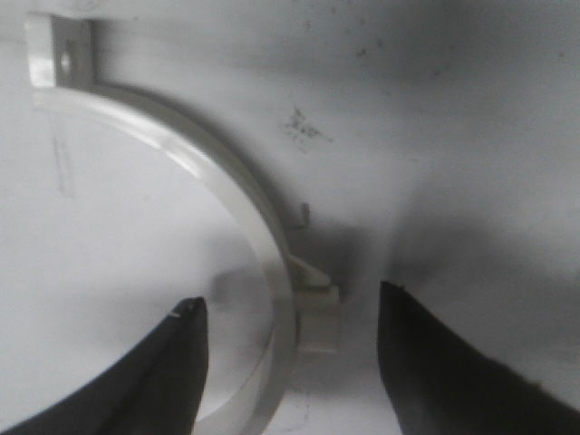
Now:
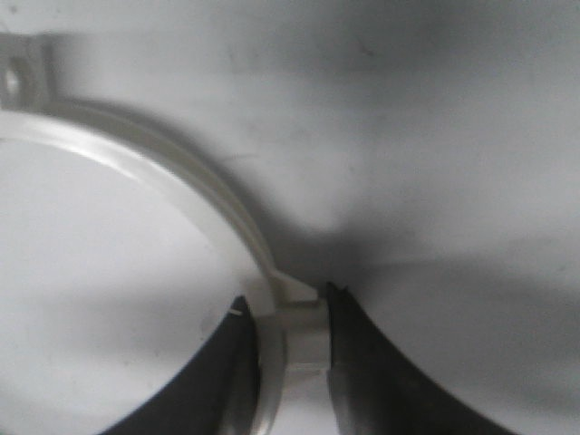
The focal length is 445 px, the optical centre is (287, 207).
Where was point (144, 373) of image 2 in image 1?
out of view
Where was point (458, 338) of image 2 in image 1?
out of view
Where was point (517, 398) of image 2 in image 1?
out of view
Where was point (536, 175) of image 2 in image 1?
out of view
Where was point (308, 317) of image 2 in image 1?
moved
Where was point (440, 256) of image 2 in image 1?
out of view
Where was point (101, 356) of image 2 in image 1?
out of view
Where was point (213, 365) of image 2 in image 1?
on the gripper
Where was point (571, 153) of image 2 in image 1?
out of view
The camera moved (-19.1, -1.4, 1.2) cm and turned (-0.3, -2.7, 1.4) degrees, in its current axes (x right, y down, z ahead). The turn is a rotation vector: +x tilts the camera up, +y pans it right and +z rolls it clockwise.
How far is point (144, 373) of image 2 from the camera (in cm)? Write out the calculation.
Same point in image 1: out of view, so can't triangulate
Depth ≈ 13.6 cm
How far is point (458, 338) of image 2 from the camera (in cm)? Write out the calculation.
Same point in image 1: out of view, so can't triangulate
Depth ≈ 13.1 cm
